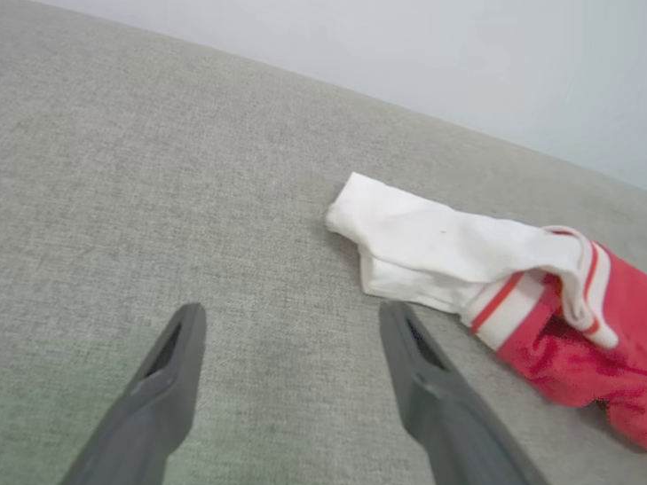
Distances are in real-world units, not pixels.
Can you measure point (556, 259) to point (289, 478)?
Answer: 124mm
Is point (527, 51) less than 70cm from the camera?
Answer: Yes
